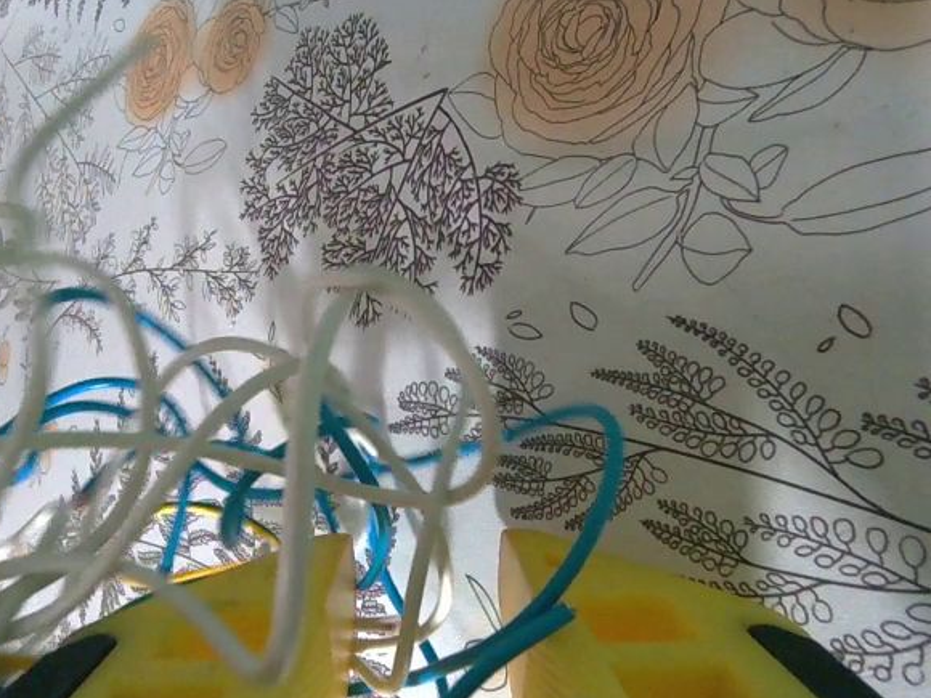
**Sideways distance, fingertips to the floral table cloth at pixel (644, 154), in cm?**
3 cm right

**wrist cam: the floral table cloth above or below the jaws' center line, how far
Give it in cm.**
6 cm up

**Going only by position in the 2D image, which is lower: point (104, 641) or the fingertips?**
point (104, 641)

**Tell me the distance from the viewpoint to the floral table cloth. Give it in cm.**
9 cm

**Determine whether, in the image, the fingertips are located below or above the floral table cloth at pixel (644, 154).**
below

